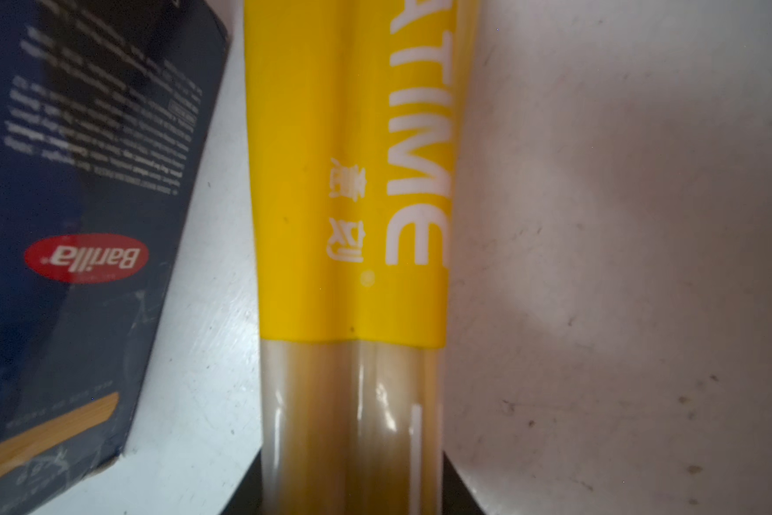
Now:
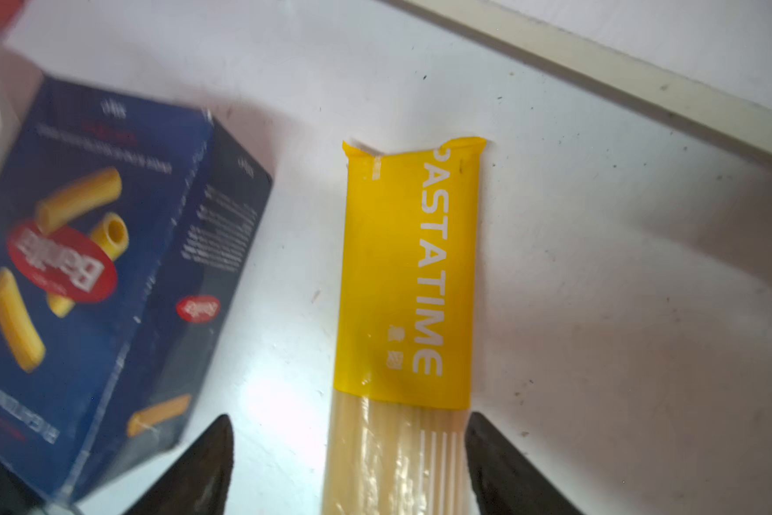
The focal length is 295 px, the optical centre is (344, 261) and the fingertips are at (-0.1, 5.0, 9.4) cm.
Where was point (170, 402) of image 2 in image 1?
[67, 415]
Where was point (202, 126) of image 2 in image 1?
out of view
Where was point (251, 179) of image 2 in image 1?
[172, 9]
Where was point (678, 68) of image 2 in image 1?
out of view
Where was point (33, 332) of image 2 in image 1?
out of view
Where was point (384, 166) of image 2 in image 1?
out of view
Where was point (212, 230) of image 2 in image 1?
[86, 100]
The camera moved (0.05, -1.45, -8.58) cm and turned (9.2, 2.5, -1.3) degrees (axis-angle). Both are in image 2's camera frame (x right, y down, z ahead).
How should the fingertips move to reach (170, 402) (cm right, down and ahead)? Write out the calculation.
In image 1: (67, 415)
Lens distortion: small
Corrected for the turn = (67, 415) rotated by (-9.2, -2.5, 1.3) degrees = (5, 483)
Disparity in x = 5 − 170 = -165 px
Pixels from centre = 5 − 344 = -339 px
Depth = (focal length × move right − pixels from centre × move ahead) / disparity = (295 × 0.05 − (-339) × (-8.58)) / (-165) = (14.75 − 2908.62) / (-165) = -2893.87 / (-165) = 17.5 cm
Right of the camera ≈ -10.3 cm
Down from the camera ≈ 7.9 cm
Offset = (right, down, depth) − fingertips = (-10.3, 7.9, 17.5) − (-0.1, 5.0, 9.4) = (-10.2, 2.9, 8.1) cm
If I closed now, would that point be between the fingertips? no
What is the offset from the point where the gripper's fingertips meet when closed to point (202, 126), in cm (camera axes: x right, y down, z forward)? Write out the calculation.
In image 1: out of view, so can't triangulate
Depth ≈ 15.6 cm
Right of the camera ≈ -7.5 cm
Down from the camera ≈ -6.7 cm
Offset = (right, down, depth) − fingertips = (-7.5, -6.7, 15.6) − (-0.1, 5.0, 9.4) = (-7.4, -11.7, 6.2) cm
If I closed now, would that point be between the fingertips? no
